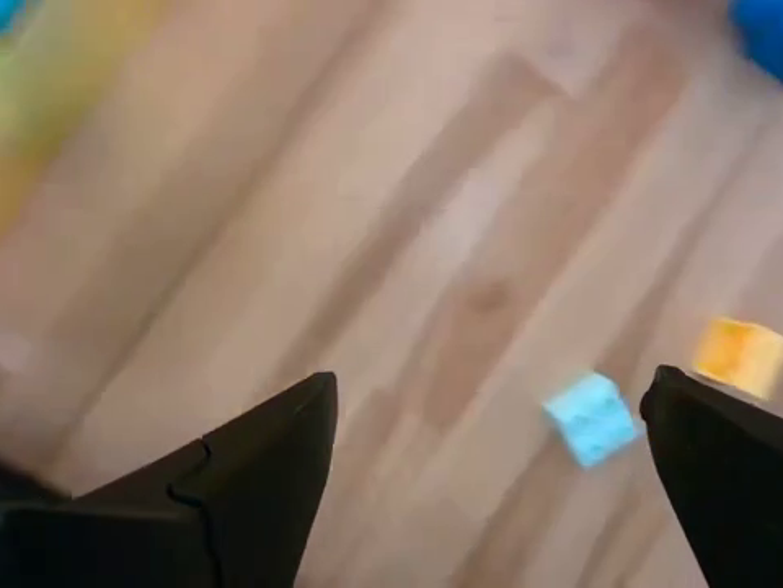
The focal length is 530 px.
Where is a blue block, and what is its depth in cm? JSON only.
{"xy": [588, 410], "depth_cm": 24.6}
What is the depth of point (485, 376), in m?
0.258
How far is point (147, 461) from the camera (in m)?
0.236
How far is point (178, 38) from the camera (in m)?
0.220
